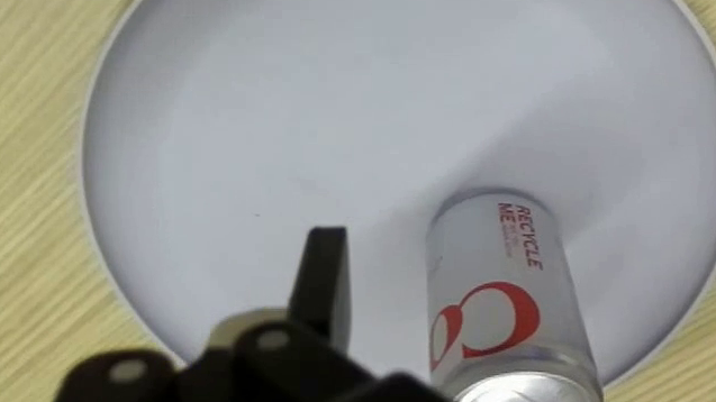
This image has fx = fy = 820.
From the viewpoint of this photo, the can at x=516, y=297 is 11.1 inches away.
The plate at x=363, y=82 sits 12.6 inches from the camera.
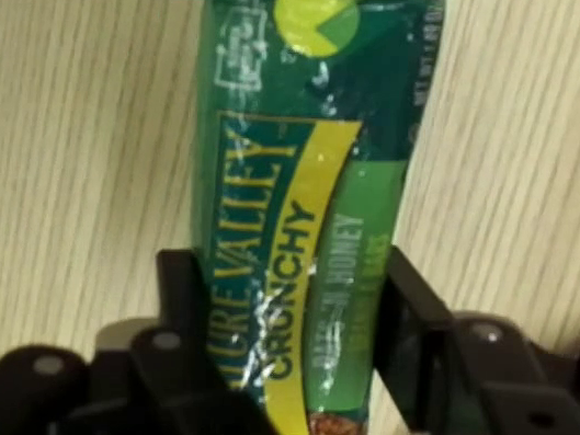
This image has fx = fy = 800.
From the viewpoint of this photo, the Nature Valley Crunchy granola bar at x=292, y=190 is 5.6 inches away.
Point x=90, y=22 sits 8.3 inches from the camera.
